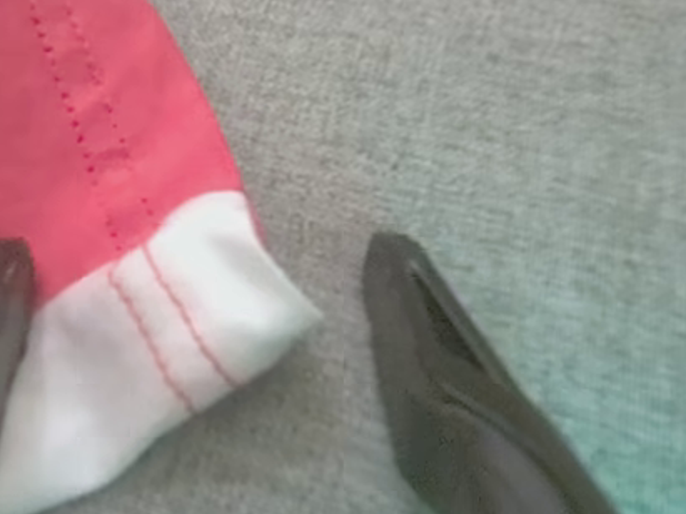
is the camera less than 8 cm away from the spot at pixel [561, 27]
no
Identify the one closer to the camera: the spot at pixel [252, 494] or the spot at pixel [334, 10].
the spot at pixel [252, 494]
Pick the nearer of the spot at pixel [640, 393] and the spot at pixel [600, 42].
the spot at pixel [640, 393]
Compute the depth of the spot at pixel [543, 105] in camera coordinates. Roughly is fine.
11 cm
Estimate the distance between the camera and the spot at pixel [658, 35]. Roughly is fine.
12 cm
